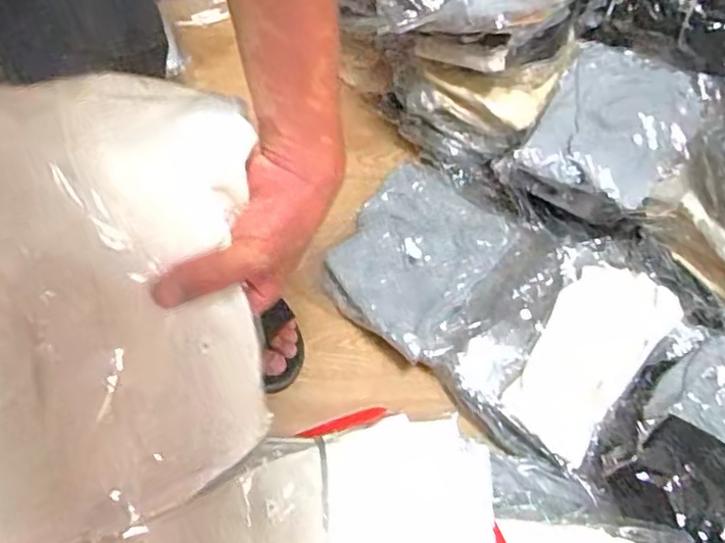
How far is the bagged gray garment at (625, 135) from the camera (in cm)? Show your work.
Edge pixels: (550, 100), (685, 150)
True size ≈ 18.1 cm
Apparent size = √((685 - 550)² + (150 - 100)²) = 144 px
Focal length ≈ 660 px
Distance from the camera = focal length × true size / apparent size = 660 × 18.1 / 144 = 83.0 cm
